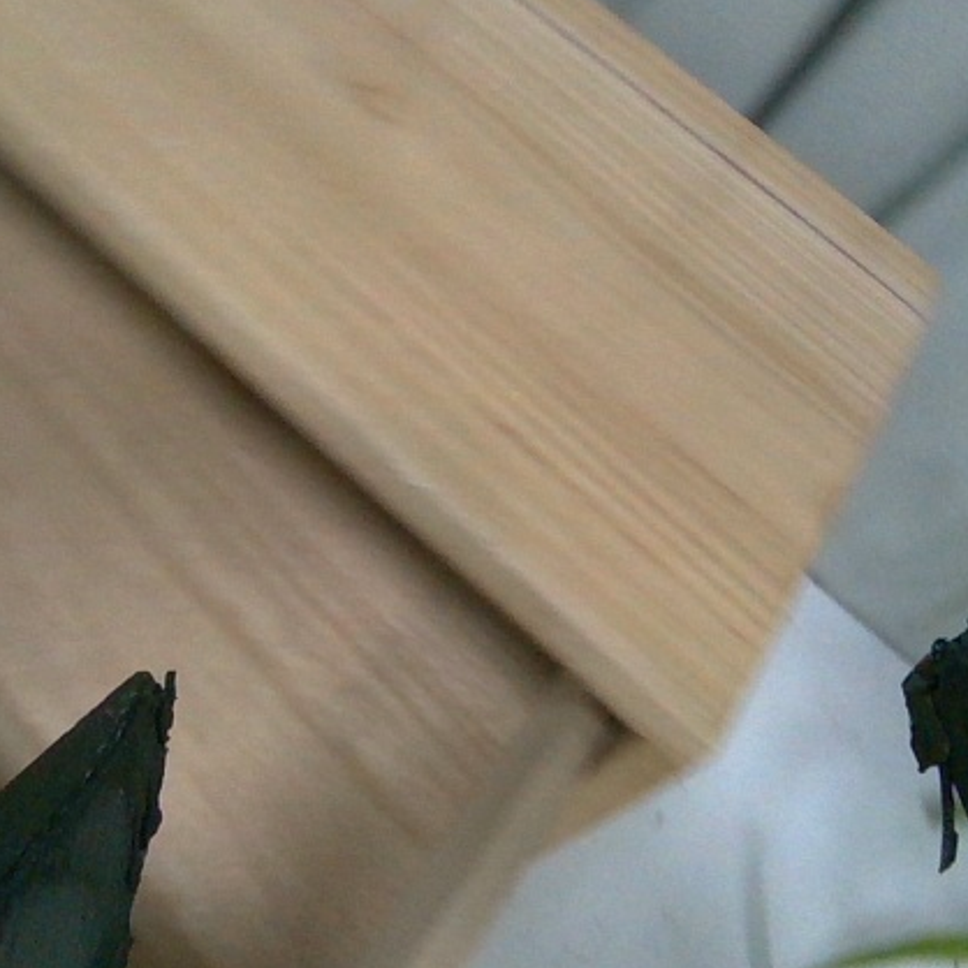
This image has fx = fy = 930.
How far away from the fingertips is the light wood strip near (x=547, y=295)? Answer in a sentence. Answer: The light wood strip near (x=547, y=295) lies roughly 15.5 centimetres from the fingertips.
